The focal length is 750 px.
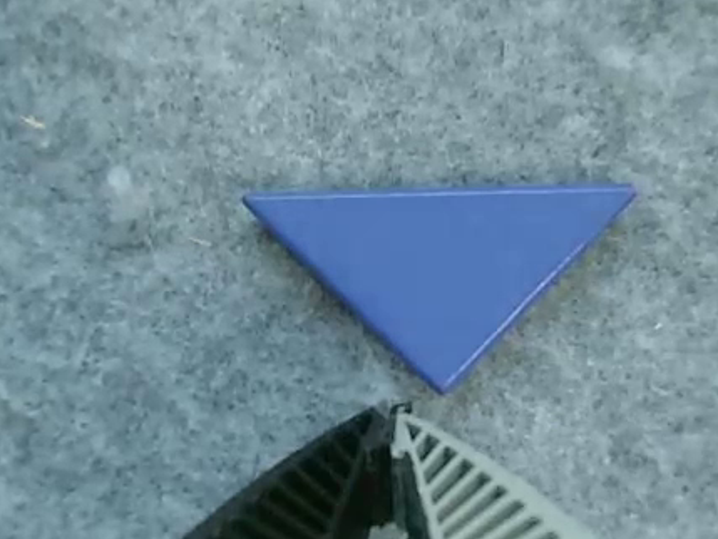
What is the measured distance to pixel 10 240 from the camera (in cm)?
13.6

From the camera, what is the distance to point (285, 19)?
13.4 centimetres

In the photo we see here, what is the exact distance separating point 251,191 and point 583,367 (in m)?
0.06

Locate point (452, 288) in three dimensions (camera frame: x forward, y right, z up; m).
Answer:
(0.111, 0.014, -0.003)

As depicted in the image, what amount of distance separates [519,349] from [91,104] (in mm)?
84

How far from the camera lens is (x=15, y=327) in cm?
13.4

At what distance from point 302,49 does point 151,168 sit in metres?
0.03

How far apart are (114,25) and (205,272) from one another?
45mm

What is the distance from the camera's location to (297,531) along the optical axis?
97 millimetres

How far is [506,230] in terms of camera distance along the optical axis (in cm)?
11.2

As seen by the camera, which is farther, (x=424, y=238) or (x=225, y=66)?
(x=225, y=66)

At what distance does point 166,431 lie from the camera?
0.13 metres

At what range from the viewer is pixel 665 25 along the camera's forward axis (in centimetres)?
12.6

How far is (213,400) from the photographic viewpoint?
0.423 ft

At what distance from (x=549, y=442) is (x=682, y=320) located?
0.097 feet

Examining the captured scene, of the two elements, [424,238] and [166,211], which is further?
[166,211]

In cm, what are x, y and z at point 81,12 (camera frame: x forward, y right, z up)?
(13.8, -4.8, 4.4)

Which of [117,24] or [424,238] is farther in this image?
[117,24]

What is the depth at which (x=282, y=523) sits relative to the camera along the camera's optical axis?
0.10m

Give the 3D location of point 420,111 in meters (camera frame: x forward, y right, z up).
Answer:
(0.129, 0.011, 0.027)
